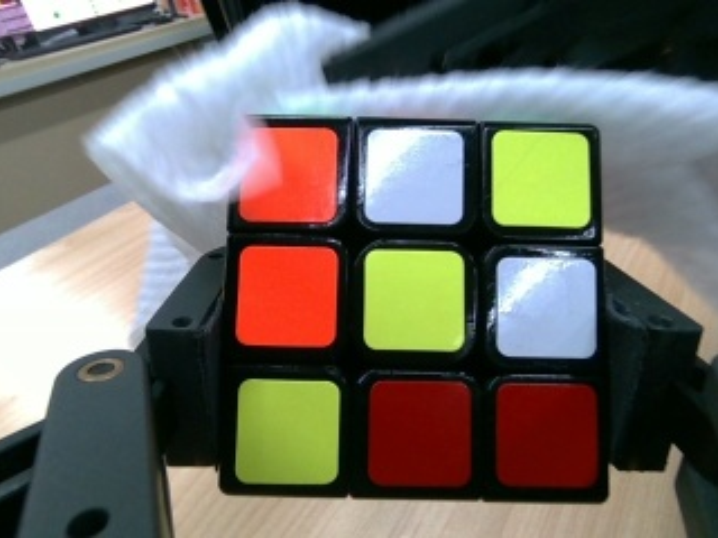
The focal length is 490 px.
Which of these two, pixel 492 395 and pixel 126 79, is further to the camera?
pixel 126 79

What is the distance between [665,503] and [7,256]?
6.322 ft

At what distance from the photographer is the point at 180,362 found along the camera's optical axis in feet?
0.237

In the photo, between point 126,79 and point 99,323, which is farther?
point 126,79

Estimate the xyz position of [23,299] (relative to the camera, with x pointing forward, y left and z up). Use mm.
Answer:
(392, 278, -25)

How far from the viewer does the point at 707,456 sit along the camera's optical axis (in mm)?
67

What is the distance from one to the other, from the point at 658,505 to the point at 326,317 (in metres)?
0.180

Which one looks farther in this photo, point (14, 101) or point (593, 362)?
point (14, 101)

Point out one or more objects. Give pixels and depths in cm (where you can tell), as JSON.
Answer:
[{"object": "white textured cloth", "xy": [658, 146]}, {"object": "scrambled puzzle cube", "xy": [413, 305], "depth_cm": 7.8}]

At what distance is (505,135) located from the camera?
0.265 ft

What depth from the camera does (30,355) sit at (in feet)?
1.064

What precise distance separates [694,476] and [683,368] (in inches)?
0.58

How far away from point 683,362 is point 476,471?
35 mm

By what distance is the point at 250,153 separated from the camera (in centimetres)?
8.0

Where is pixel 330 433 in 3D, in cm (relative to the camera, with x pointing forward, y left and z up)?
(7.7, 0.5, -2.6)

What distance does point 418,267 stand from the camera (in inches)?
3.11

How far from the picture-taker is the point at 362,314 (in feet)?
0.257

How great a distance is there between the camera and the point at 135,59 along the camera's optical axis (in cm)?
158.3
